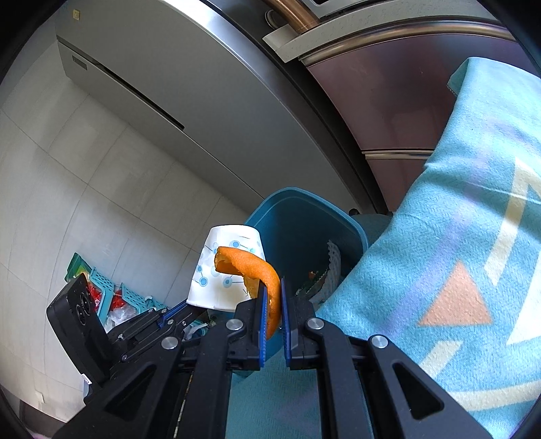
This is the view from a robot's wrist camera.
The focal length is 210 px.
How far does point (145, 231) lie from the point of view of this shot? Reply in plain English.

In this image, the depth of point (145, 231) is roughly 107.1 cm.

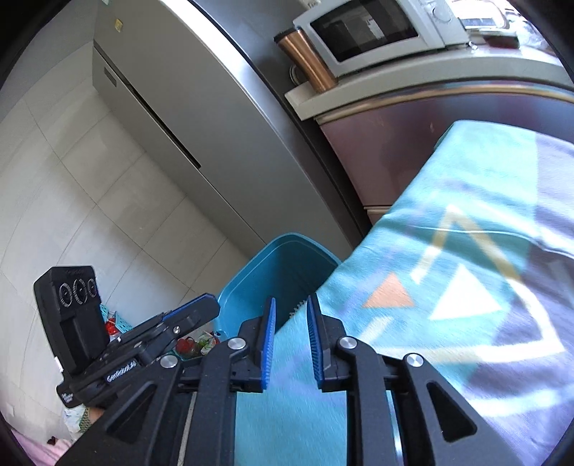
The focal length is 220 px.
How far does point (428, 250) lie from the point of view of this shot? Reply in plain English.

In this image, the depth of point (428, 250) is roughly 14.0 cm.

